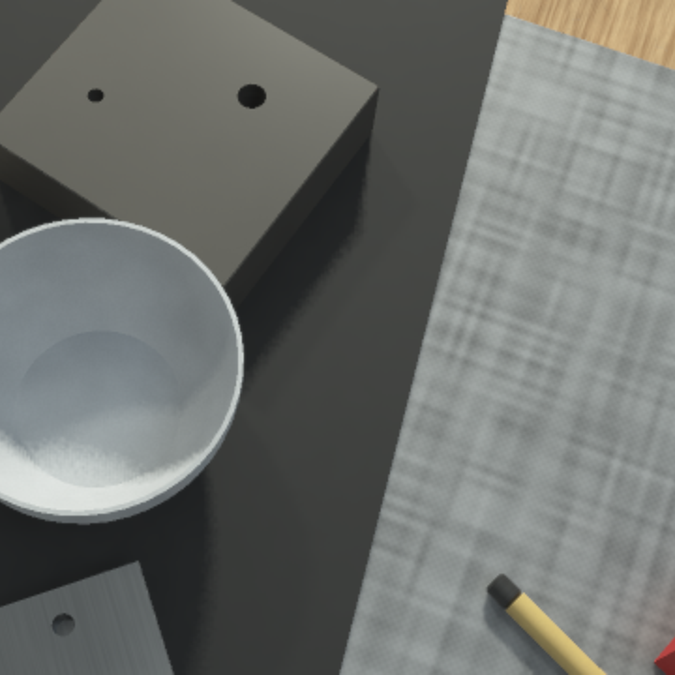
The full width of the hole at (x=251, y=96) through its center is 0.010 m.
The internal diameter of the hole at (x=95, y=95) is 0.005 m.
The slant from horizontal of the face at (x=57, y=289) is 58°.
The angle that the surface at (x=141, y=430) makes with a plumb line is 90°.
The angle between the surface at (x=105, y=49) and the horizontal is 0°.
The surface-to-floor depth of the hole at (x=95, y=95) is 0.007 m.
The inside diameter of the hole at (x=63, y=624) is 0.007 m.
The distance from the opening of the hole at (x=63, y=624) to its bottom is 0.009 m.
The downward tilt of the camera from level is 67°.
